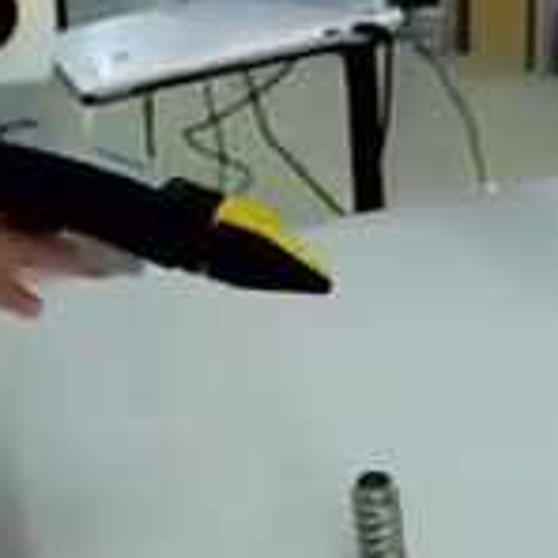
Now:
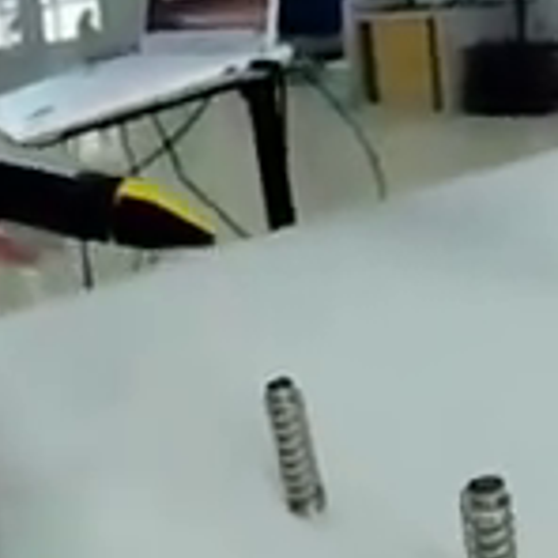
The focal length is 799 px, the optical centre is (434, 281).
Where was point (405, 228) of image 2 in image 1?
[507, 227]
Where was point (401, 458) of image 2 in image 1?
[496, 545]
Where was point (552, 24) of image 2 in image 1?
out of view
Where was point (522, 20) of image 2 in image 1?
out of view
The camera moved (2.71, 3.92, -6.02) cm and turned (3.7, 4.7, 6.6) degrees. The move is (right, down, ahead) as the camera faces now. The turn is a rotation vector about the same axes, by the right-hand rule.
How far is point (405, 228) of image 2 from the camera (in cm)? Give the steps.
Same point in image 1: (507, 227)
Lens distortion: small
With the camera's turn undone = (507, 227) rotated by (-3.7, -4.7, -6.6) degrees = (438, 274)
Disparity in y = 274 - 228 = 46 px
Pixels from centre = 274 - 281 = -7 px
Depth = (focal length * move down - pixels from centre * move ahead) / disparity = (799 * 3.92 - (-7) * (-6.02)) / 46 = (3132.08 - 42.14) / 46 = 3089.94 / 46 = 67.2 cm
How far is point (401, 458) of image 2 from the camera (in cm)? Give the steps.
Same point in image 1: (496, 545)
Lens distortion: too large to triangulate
Depth: about 34.9 cm
